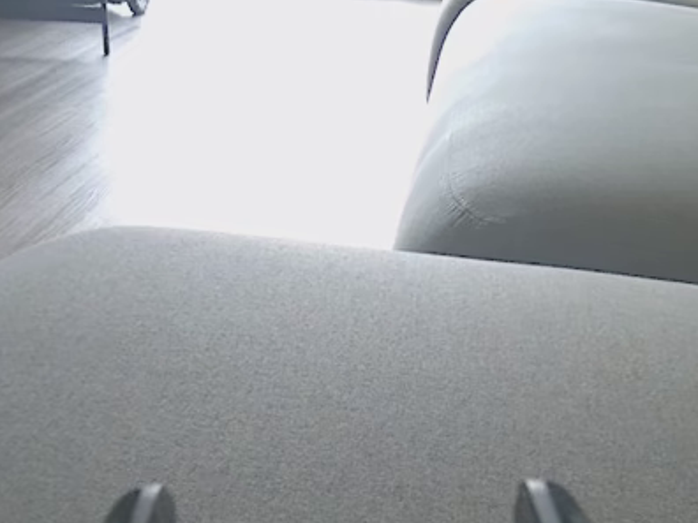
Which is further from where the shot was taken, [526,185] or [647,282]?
[526,185]

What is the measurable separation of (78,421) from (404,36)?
7.791ft

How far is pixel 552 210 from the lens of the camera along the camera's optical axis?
0.668 m

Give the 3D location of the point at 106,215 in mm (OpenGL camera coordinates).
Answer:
(-381, 71, -1358)

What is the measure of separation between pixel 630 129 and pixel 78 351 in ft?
1.822

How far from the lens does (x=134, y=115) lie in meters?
1.790

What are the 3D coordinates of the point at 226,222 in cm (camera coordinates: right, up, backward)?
(-19.5, 6.0, -136.7)

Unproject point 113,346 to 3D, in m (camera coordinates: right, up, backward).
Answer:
(-0.108, -0.038, -0.389)

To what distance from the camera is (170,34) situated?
240.2 centimetres

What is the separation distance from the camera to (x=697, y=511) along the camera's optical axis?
0.984ft

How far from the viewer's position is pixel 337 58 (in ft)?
7.598

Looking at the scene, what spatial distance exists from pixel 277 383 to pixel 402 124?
1548mm

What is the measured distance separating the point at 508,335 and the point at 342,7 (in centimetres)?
262.3

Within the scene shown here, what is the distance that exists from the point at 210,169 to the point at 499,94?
79.3 centimetres

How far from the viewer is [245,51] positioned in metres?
2.287

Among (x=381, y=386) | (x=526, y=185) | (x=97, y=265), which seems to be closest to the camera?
(x=381, y=386)

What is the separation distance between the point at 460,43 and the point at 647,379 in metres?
0.888

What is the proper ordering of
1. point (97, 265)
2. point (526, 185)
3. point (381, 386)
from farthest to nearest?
point (526, 185) > point (97, 265) > point (381, 386)

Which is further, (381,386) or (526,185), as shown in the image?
(526,185)

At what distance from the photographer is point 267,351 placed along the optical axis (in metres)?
0.387

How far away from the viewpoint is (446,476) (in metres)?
0.310

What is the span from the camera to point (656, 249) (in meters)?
0.656
